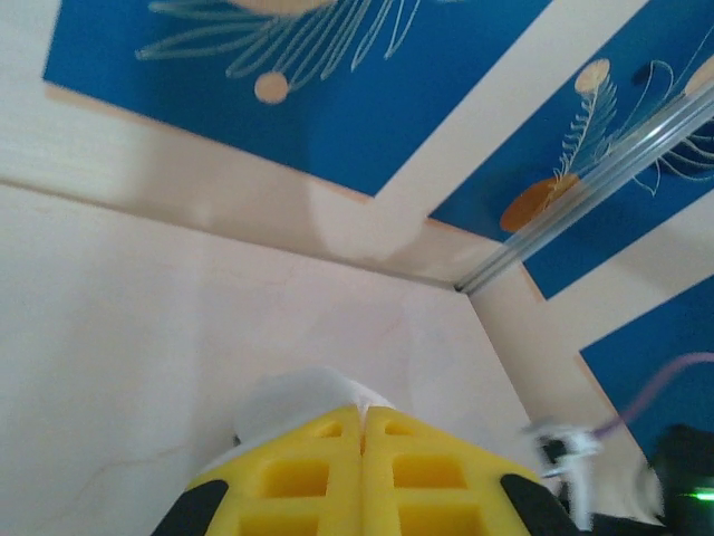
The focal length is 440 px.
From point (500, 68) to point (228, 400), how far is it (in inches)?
19.65

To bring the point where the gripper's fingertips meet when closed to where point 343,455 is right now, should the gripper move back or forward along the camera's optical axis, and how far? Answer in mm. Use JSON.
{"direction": "back", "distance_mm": 22}

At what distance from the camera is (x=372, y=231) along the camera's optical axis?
2.369 feet

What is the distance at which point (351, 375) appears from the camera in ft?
1.912

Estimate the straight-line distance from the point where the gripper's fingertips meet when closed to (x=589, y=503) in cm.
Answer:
33.7

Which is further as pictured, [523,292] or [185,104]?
[523,292]

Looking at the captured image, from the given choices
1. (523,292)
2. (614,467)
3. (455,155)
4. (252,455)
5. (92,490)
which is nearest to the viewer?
(252,455)

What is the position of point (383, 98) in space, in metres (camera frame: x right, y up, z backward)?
(0.030, 0.200, -0.520)

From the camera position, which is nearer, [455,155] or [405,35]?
[405,35]

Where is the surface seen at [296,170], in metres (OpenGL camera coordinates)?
(-0.079, 0.125, -0.565)

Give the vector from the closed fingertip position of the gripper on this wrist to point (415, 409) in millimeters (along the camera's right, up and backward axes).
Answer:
(80, -165, -525)

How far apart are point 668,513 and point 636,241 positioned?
1.919 feet

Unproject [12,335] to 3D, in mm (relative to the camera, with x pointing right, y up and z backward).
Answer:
(-289, -57, -364)

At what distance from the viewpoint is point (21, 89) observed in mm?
388

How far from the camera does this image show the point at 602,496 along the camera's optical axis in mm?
730

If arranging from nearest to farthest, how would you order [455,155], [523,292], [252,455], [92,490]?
[252,455], [92,490], [455,155], [523,292]

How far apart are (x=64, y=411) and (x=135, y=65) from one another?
309 mm

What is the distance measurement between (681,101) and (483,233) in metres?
0.374

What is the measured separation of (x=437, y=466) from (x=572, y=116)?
0.709 m

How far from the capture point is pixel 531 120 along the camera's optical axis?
63.1 cm

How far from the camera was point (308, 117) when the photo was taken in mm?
507

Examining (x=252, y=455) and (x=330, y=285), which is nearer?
(x=252, y=455)

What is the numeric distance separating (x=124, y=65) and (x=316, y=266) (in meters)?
0.369

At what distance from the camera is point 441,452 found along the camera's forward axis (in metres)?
0.072

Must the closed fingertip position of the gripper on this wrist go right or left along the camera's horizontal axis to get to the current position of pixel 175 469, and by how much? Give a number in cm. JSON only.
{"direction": "left", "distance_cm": 16.0}

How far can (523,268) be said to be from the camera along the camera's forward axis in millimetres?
903

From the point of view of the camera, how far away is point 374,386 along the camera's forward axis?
0.595 meters
